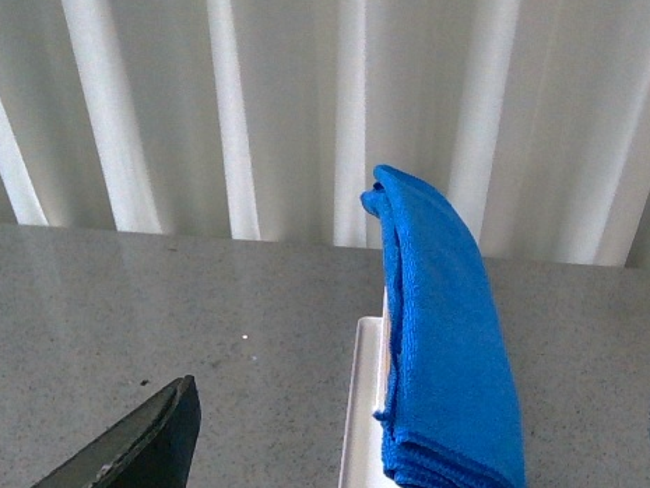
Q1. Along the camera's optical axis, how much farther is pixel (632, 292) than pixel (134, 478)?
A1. My estimate is 568 millimetres.

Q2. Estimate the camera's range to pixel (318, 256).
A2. Approximately 720 millimetres.

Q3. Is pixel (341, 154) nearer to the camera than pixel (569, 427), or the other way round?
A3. The closer one is pixel (569, 427).

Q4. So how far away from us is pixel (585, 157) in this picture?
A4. Roughly 659 millimetres from the viewpoint.

